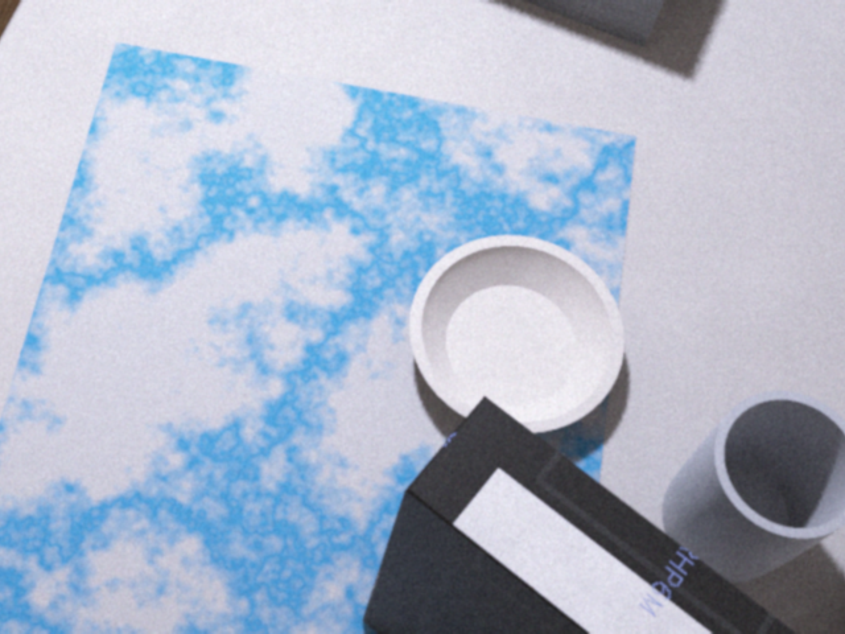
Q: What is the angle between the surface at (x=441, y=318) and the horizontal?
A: approximately 46 degrees
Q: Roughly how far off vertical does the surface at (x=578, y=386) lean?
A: approximately 42 degrees
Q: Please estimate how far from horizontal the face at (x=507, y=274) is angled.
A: approximately 46 degrees
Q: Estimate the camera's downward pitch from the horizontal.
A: approximately 65 degrees
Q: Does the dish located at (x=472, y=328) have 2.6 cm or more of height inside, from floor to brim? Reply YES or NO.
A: NO
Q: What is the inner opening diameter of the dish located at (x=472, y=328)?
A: approximately 7.3 cm
